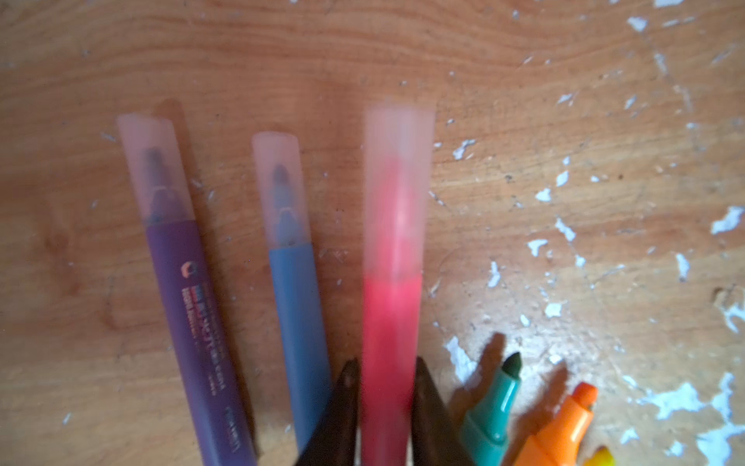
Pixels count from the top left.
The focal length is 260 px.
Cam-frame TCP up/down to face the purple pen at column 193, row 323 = Up
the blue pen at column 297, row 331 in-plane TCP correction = Left by 0.03 m; up by 0.02 m
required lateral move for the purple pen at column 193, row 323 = Left
